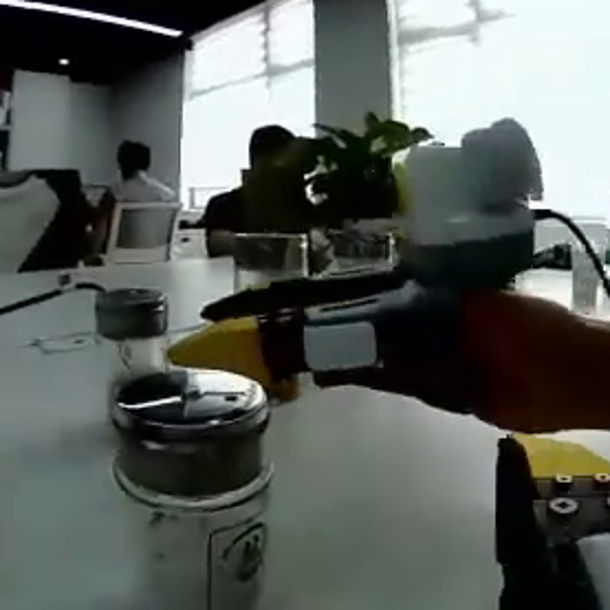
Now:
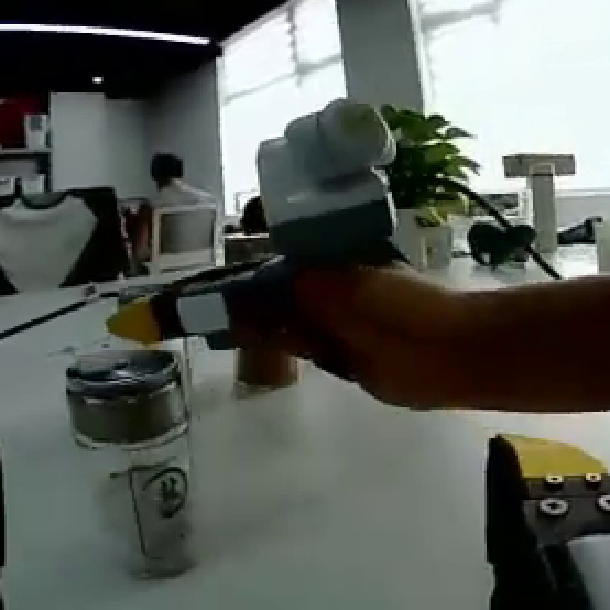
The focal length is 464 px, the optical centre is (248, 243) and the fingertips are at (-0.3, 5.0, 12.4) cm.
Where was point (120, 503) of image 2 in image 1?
[179, 563]
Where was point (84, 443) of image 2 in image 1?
[132, 491]
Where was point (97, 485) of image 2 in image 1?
[143, 538]
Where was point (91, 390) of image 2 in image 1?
[156, 433]
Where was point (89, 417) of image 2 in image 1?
[148, 464]
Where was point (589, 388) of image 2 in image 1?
out of view
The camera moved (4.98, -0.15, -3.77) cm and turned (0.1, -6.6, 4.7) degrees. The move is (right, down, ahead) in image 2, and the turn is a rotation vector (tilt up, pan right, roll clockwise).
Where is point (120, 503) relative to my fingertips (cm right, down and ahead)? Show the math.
Match in image 1: (179, 563)
Lens distortion: too large to triangulate
Estimated depth ≈ 14.6 cm
Right of the camera ≈ -4.7 cm
Down from the camera ≈ 9.5 cm
Offset = (right, down, depth) − fingertips = (-4.7, 9.5, 14.6) − (-0.3, 5.0, 12.4) = (-4.4, 4.5, 2.2) cm
Between the fingers? no
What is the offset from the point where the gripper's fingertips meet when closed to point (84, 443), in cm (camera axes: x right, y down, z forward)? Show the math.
Match in image 1: (132, 491)
Lens distortion: too large to triangulate
Estimated depth ≈ 14.8 cm
Right of the camera ≈ -5.9 cm
Down from the camera ≈ 7.2 cm
Offset = (right, down, depth) − fingertips = (-5.9, 7.2, 14.8) − (-0.3, 5.0, 12.4) = (-5.6, 2.2, 2.4) cm
Between the fingers? no
